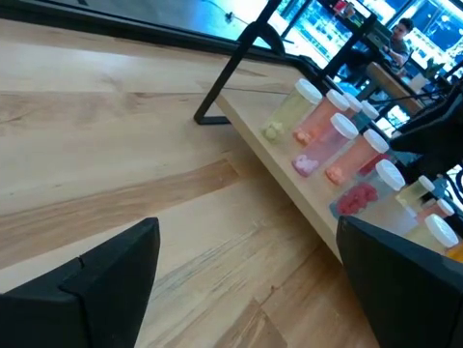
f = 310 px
Input: Would the pink bottle at <340, 133> survive a crop that discards the right half of the image?
Output: no
Input: Which side of the frame, left or right, is free of the pink bottle at <340, 133>?
Output: left
